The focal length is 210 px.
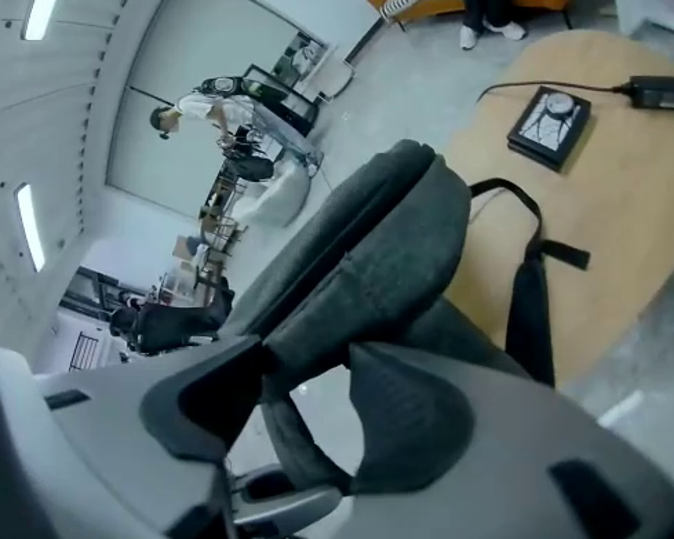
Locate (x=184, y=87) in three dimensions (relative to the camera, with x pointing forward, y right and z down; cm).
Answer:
(155.7, -186.0, -221.4)

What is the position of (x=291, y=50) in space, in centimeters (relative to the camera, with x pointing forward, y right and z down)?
(166.6, -47.9, -264.5)

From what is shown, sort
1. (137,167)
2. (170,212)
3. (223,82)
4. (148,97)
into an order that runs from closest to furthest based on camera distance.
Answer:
(223,82)
(148,97)
(137,167)
(170,212)

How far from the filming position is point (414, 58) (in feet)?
3.543

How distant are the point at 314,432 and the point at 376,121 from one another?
2025 millimetres

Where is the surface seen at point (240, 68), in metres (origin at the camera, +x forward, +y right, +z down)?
(1.650, -1.120, -2.421)

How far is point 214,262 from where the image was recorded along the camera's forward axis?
130.99 inches

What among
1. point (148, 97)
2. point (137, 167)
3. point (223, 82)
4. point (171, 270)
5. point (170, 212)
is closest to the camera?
point (223, 82)

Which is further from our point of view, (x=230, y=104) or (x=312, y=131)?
(x=312, y=131)

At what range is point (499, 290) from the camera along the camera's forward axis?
0.283 meters

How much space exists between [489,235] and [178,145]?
11.236 feet

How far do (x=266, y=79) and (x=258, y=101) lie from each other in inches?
33.81

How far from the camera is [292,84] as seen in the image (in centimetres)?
200.4

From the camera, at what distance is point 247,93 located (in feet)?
3.861

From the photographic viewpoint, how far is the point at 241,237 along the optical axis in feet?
9.765

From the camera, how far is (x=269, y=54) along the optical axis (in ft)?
5.365

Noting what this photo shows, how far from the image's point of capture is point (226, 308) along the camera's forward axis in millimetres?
1373

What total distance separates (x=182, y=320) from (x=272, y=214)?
1068 millimetres

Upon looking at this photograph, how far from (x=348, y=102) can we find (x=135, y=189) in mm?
3383

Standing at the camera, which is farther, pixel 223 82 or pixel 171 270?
pixel 171 270

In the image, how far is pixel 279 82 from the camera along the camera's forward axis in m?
1.705

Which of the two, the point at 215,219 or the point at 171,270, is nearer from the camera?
the point at 215,219

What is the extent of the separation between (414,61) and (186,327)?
2511 millimetres
